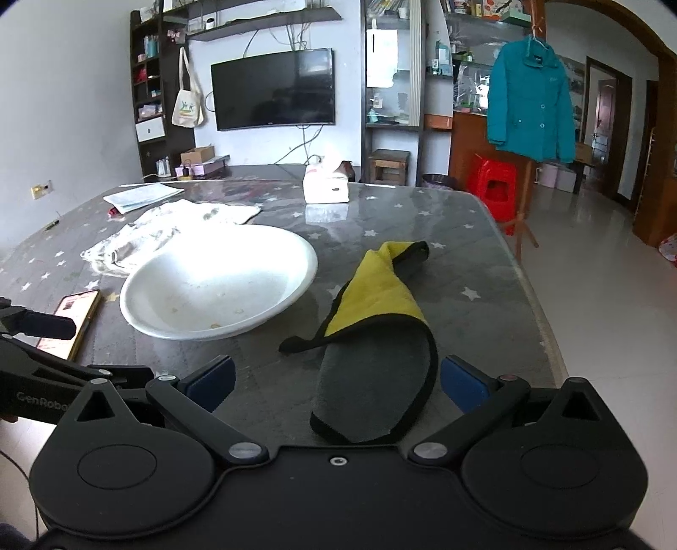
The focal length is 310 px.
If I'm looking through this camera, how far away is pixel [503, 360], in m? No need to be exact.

0.27 m.

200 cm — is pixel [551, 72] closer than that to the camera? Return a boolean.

True

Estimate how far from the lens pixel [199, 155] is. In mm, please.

2362 mm.

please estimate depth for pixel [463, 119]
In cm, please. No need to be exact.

201 cm.

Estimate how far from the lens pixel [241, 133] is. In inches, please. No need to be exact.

97 in.

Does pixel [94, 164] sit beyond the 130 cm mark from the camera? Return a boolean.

True

